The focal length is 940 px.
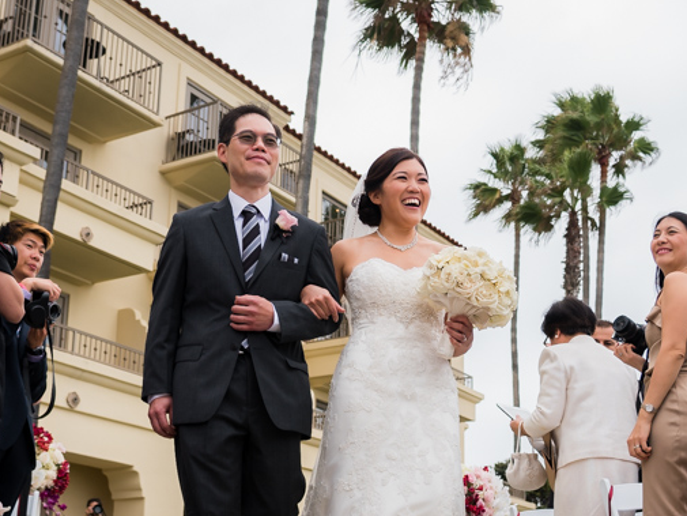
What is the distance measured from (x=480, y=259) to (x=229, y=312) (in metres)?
1.42

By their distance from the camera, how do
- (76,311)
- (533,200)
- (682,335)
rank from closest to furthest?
(682,335)
(76,311)
(533,200)

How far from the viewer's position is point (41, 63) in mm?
20386

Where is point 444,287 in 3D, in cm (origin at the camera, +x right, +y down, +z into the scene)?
(51, 15, 479)

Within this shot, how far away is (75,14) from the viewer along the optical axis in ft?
46.0

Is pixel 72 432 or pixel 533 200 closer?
pixel 72 432

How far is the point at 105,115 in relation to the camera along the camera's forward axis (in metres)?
22.6

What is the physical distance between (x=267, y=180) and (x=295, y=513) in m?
1.69

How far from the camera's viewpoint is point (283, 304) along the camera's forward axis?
436 centimetres

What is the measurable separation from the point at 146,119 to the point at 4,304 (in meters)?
18.8

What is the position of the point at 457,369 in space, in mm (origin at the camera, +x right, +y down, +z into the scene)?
(3921, 3839, 32129)

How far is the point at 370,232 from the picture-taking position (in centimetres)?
564

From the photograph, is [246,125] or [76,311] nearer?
[246,125]

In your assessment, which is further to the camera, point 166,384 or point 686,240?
point 686,240

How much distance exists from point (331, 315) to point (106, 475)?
17526 millimetres

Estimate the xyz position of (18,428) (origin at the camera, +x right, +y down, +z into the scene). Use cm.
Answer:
(-178, 93, 508)

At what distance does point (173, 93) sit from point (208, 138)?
158 centimetres

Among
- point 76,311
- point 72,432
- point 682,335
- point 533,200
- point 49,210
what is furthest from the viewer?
point 533,200

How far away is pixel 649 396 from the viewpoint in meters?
5.00

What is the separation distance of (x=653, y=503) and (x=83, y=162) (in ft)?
65.9

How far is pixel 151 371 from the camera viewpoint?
426 cm

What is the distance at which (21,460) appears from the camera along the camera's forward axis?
16.8 ft

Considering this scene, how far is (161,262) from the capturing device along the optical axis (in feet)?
14.7
